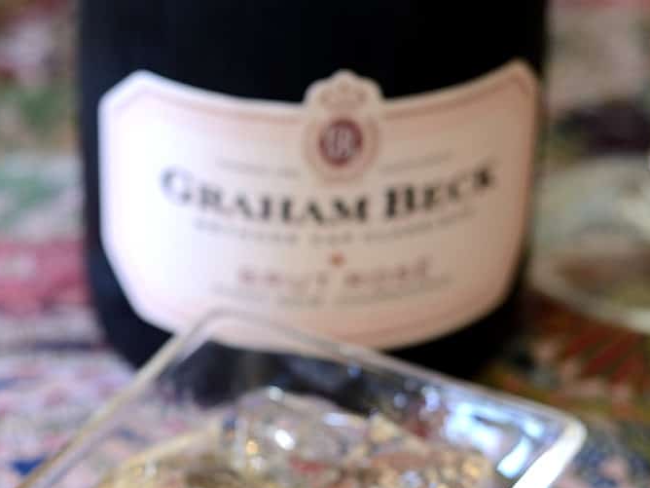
### Quick check: how far is the square glass dish at (227, 411) from the pink bottle label at (320, 202)?
1.7 inches

### Find the depth of the pink bottle label at (320, 202).
16.0 inches

